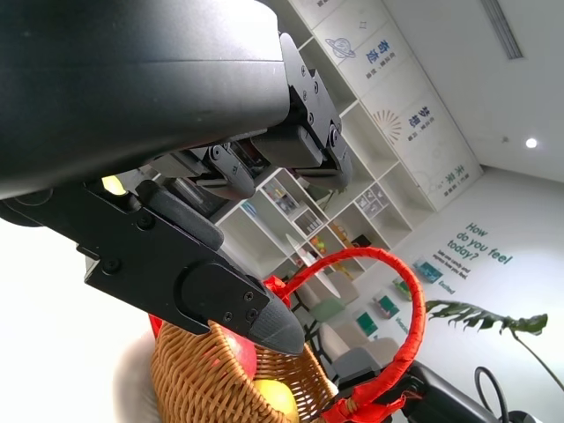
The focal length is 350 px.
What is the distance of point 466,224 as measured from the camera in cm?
363.9

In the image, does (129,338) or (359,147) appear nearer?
(129,338)

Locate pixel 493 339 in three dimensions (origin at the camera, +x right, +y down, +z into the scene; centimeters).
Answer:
(161.0, 100.3, 270.1)

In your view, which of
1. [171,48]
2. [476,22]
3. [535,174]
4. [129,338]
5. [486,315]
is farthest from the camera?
[535,174]

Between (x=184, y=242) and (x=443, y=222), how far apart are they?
416.7 cm

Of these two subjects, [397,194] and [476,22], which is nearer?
[476,22]

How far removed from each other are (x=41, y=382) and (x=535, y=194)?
399.8 centimetres

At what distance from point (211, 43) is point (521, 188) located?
413.4 cm

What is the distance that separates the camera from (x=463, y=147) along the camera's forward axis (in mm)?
3882

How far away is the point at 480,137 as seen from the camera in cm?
362.6

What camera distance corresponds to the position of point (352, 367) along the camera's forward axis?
2667 millimetres

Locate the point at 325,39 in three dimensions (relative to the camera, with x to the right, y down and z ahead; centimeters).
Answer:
(37.4, -166.2, 334.7)

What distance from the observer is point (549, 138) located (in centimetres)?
288.7

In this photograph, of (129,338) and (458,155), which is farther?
(458,155)

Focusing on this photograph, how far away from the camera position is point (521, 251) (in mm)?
3023

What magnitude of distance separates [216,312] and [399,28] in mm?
3946

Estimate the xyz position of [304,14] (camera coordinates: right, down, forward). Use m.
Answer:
(0.166, -1.852, 3.257)

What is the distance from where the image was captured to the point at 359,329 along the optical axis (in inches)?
130.95

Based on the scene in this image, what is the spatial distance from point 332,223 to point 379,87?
63.14 inches

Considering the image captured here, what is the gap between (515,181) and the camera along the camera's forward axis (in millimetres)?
3559

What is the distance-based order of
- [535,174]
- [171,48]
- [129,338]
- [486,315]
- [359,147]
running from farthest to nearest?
1. [359,147]
2. [535,174]
3. [486,315]
4. [129,338]
5. [171,48]

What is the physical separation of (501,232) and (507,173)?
2.648ft

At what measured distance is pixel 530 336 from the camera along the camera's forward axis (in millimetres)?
2545
